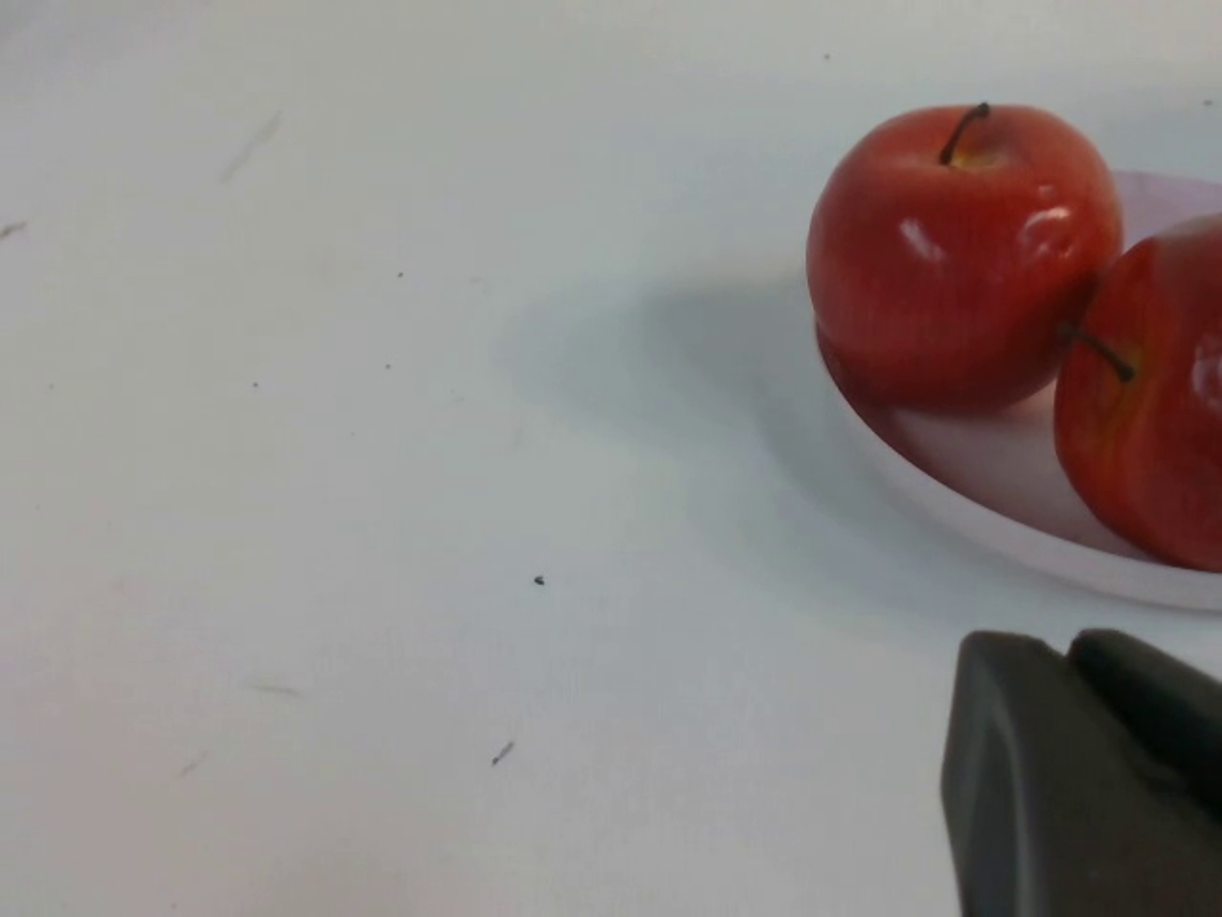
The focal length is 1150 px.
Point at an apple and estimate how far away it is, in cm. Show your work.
Position in the image: (965, 228)
Endpoints: (808, 256), (1116, 256)
Span in pixels = 1116 - 808 = 308 px
True span ≈ 7.5 cm
Depth = focal length * true span / span in pixels = 1150 * 7.5 / 308 = 28.0 cm
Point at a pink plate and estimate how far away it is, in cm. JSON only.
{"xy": [986, 476], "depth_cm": 30.8}
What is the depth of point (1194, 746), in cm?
8.7
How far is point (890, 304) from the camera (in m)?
0.290
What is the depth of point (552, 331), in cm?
37.6
